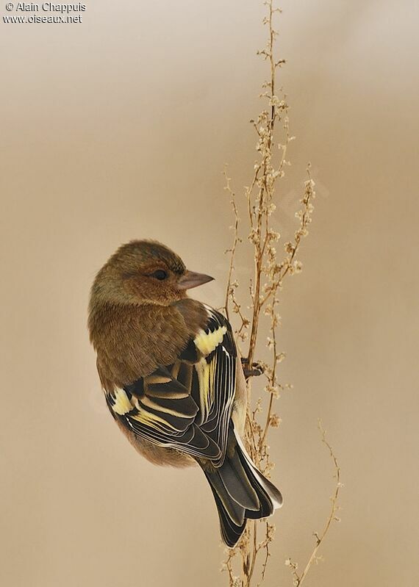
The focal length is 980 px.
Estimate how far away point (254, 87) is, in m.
0.445
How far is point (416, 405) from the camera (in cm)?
44.7
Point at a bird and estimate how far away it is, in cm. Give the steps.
Location: (176, 376)
Opposite edges: (116, 250), (244, 528)
Apparent span = sqrt((244 - 116)**2 + (528 - 250)**2) = 306 px
Actual span ~ 12.8 cm
Depth = focal length * actual span / apparent span = 980 * 12.8 / 306 = 41.0 cm
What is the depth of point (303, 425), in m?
0.447
